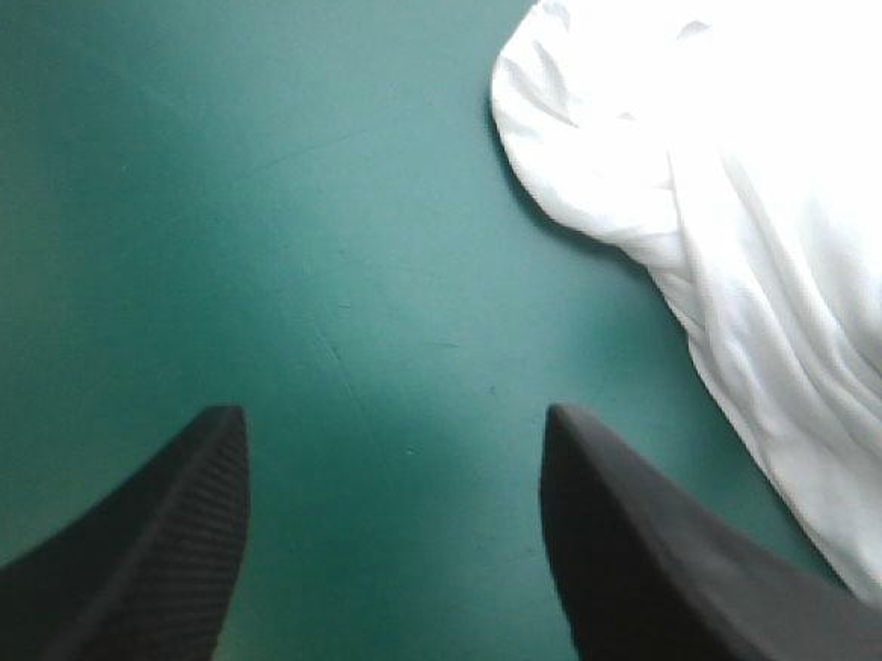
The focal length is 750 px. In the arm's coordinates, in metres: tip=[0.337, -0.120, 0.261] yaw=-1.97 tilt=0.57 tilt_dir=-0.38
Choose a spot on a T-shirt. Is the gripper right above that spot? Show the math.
T-shirt: pixel (669, 165)
Going straight down, the gripper lands at: (405, 432)
Gap right in the image ≈ 0.113 m
Gap up in the image ≈ 0.106 m
Image right, in the arm's axes = (cos(yaw), sin(yaw)) = (cos(-1.97), sin(-1.97)) = (-0.389, -0.921)
Image up, in the arm's axes = (-sin(yaw), cos(yaw)) = (0.921, -0.389)
Move = gap right * image right + gap up * image up = 0.113 * (-0.389, -0.921) + 0.106 * (0.921, -0.389) = (0.054, -0.145) m
Target = tip + move = (0.337, -0.120) + (0.054, -0.145) = (0.391, -0.265) m
Distance to move = sqrt(0.054^2 + (-0.145)^2) = 0.155 m
Lined up (within 0.02 m)? 0.155 >= 0.02, so no
